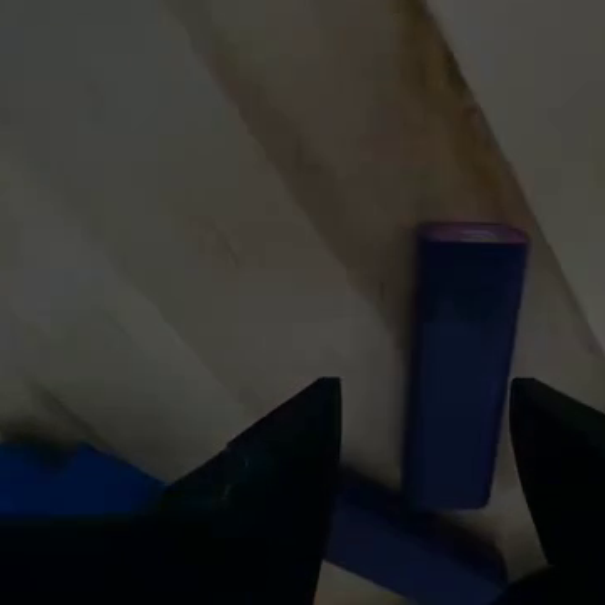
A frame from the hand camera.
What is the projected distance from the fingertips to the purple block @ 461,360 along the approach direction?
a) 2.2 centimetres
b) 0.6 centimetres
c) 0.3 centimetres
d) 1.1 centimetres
a
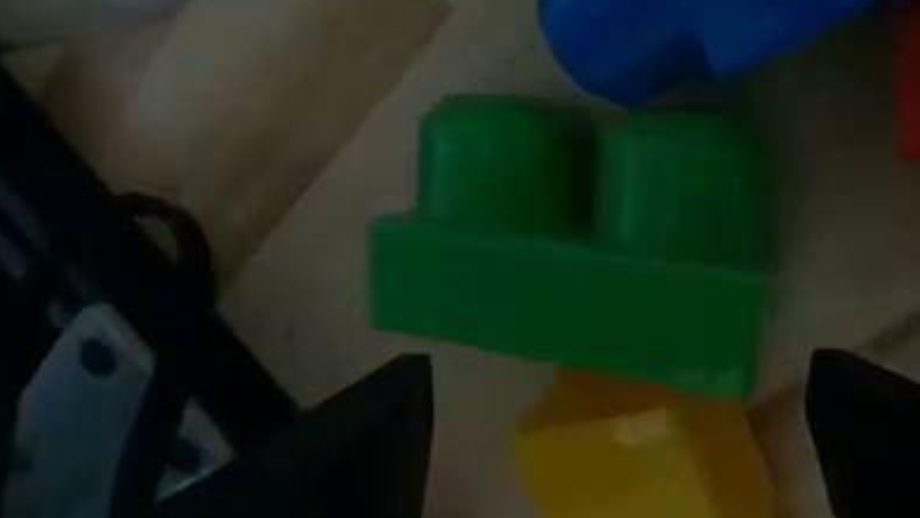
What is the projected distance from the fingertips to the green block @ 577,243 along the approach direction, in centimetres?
1.7 centimetres.
